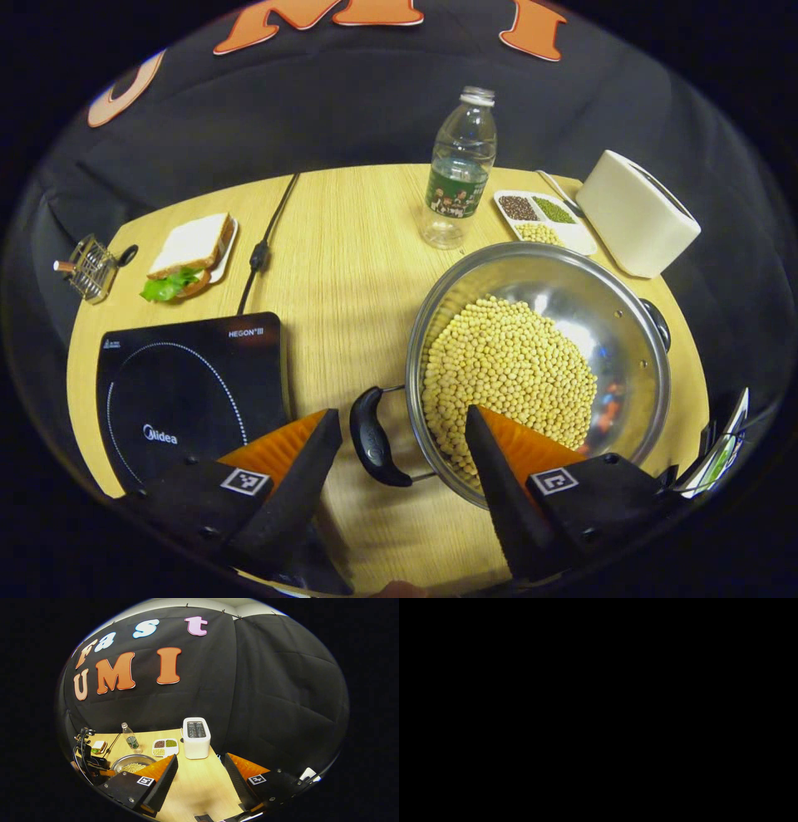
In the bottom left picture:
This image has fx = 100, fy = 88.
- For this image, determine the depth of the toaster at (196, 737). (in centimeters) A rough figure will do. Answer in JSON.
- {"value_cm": 41}
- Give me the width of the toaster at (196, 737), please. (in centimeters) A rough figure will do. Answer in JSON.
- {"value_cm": 12}
